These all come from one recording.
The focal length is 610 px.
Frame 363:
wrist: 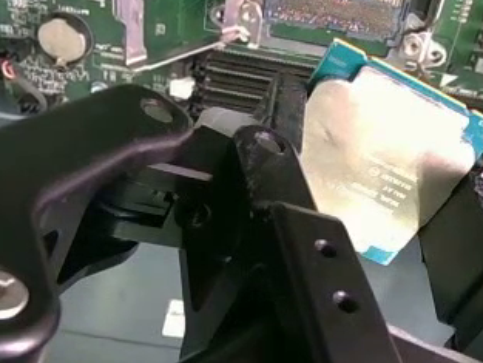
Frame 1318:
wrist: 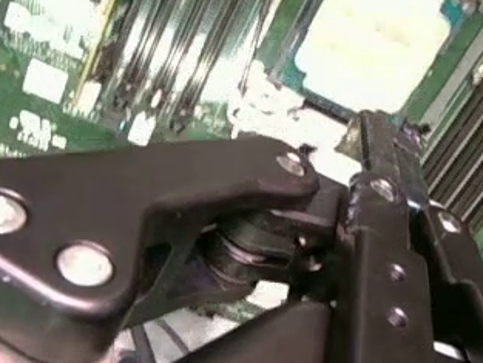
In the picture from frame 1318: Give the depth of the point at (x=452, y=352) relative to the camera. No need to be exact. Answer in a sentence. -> The estimated depth of the point at (x=452, y=352) from the camera is 0.09 meters.
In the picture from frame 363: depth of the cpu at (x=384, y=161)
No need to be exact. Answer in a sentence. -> The estimated depth of the cpu at (x=384, y=161) from the camera is 0.14 meters.
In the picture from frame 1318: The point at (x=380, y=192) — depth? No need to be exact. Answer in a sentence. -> The photo places the point at (x=380, y=192) at a depth of 0.12 meters.
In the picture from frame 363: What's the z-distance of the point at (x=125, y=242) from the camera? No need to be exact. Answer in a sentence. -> From the look of it, the point at (x=125, y=242) is 0.11 meters from the camera.
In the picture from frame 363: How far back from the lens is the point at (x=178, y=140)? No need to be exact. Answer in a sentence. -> The distance between the camera and the point at (x=178, y=140) comes out to 0.11 meters.
